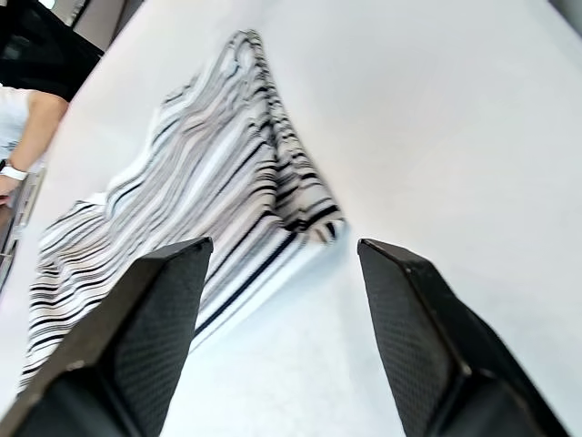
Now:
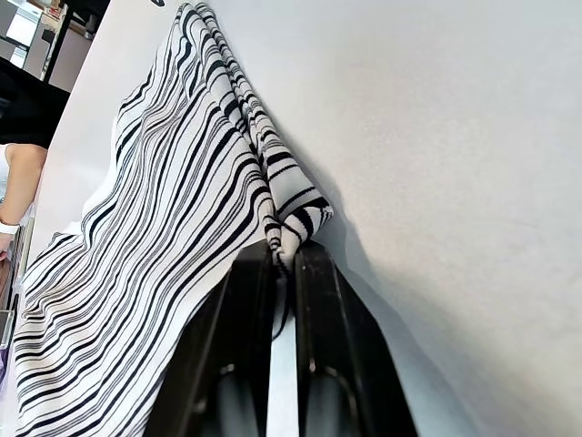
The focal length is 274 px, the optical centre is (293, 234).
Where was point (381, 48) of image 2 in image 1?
[455, 124]
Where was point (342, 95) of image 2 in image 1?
[414, 154]
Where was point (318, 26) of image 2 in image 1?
[400, 86]
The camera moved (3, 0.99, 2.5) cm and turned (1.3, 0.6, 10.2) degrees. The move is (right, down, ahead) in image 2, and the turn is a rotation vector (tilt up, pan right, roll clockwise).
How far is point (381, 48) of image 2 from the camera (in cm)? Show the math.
Match in image 1: (455, 124)
Lens distortion: small
With the camera's turn undone = (455, 124) rotated by (-1.3, -0.6, -10.2) degrees = (429, 106)
Shift in y = 106 − 48 = 58 px
Pixels from centre = 106 − 234 = -128 px
Depth = (focal length × move down − pixels from centre × move ahead) / shift = (274 × 0.99 − (-128) × 2.5) / 58 = (271.26 − (-320)) / 58 = 591.26 / 58 = 10.2 cm
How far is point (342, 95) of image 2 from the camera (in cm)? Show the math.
Match in image 1: (414, 154)
Lens distortion: small
With the camera's turn undone = (414, 154) rotated by (-1.3, -0.6, -10.2) degrees = (394, 141)
Shift in x = 394 − 342 = 52 px
Pixels from centre = 394 − 293 = 101 px
Depth = (focal length × move right − pixels from centre × move ahead) / shift = (274 × 3 − 101 × 2.5) / 52 = (822 − 252.5) / 52 = 569.5 / 52 = 11.0 cm
